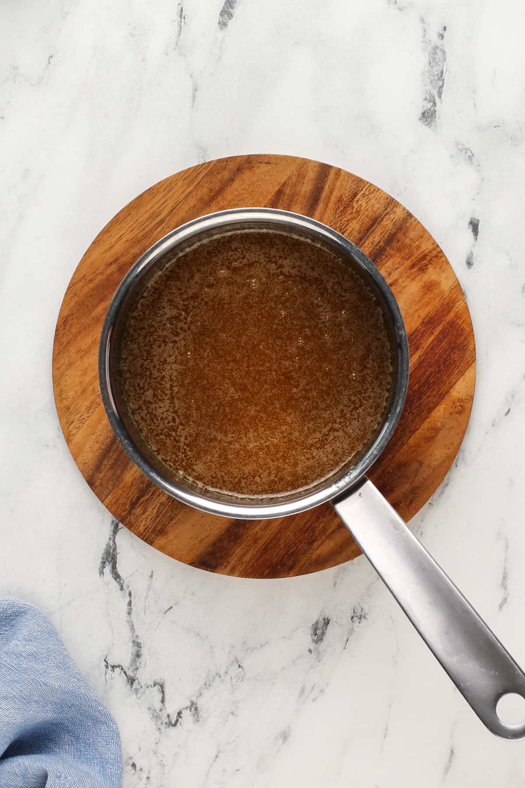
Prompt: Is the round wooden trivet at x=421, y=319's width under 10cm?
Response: No.

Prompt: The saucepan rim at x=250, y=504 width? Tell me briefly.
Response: Somewhere near 16.7cm.

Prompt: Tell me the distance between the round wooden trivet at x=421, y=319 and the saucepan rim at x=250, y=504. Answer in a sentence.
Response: They're about 14.6cm apart.

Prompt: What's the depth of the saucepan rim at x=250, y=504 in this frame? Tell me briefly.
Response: Maybe 51.4cm.

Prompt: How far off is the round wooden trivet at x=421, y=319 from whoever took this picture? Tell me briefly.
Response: 52.8cm from the camera.

